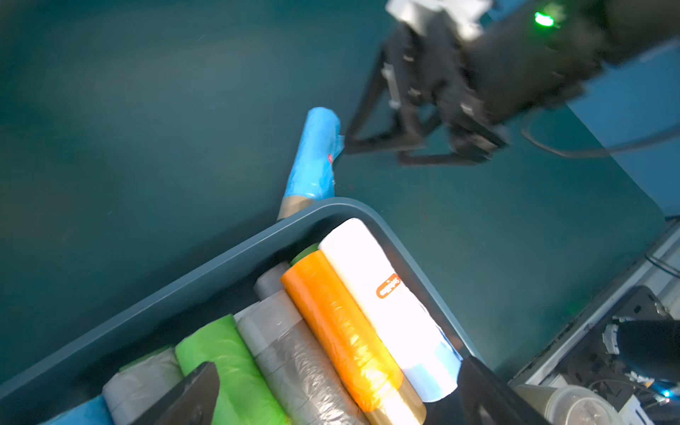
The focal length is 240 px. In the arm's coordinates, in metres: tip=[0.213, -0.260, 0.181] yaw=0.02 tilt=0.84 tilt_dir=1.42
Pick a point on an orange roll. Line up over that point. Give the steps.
Orange roll: at (379, 387)
Spot straight below the gripper: (312, 343)
Error right in the image: about 0.049 m
Error up in the image: about -0.028 m
Image right, in the arm's axes = (cos(yaw), sin(yaw)) = (cos(0.02), sin(0.02)) = (1.000, 0.020)
Image up, in the arm's axes = (-sin(yaw), cos(yaw)) = (-0.020, 1.000)
Move = error right * image right + error up * image up = 0.049 * (1.000, 0.020) + (-0.028) * (-0.020, 1.000) = (0.050, -0.027) m
New position = tip + move = (0.213, -0.260) + (0.050, -0.027) = (0.263, -0.287) m
Distance to move = sqrt(0.050^2 + (-0.027)^2) = 0.057 m
Lined up before moving (within 0.02 m)? 0.057 >= 0.02, so no
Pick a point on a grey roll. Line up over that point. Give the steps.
Grey roll: at (291, 359)
Spot straight below the gripper: (312, 343)
Error right in the image: about -0.015 m
Error up in the image: about -0.009 m
Image right, in the arm's axes = (cos(yaw), sin(yaw)) = (cos(0.02), sin(0.02)) = (1.000, 0.020)
Image up, in the arm's axes = (-sin(yaw), cos(yaw)) = (-0.020, 1.000)
Move = error right * image right + error up * image up = -0.015 * (1.000, 0.020) + (-0.009) * (-0.020, 1.000) = (-0.015, -0.009) m
New position = tip + move = (0.213, -0.260) + (-0.015, -0.009) = (0.198, -0.269) m
Distance to move = sqrt((-0.015)^2 + (-0.009)^2) = 0.017 m
Lined up before moving (within 0.02 m)? 0.017 < 0.02, so yes
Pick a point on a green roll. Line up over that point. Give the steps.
Green roll: at (249, 404)
Spot straight below the gripper: (312, 343)
Error right in the image: about -0.042 m
Error up in the image: about -0.034 m
Image right, in the arm's axes = (cos(yaw), sin(yaw)) = (cos(0.02), sin(0.02)) = (1.000, 0.020)
Image up, in the arm's axes = (-sin(yaw), cos(yaw)) = (-0.020, 1.000)
Move = error right * image right + error up * image up = -0.042 * (1.000, 0.020) + (-0.034) * (-0.020, 1.000) = (-0.041, -0.035) m
New position = tip + move = (0.213, -0.260) + (-0.041, -0.035) = (0.172, -0.295) m
Distance to move = sqrt((-0.041)^2 + (-0.035)^2) = 0.054 m
Lined up before moving (within 0.02 m)? 0.054 >= 0.02, so no
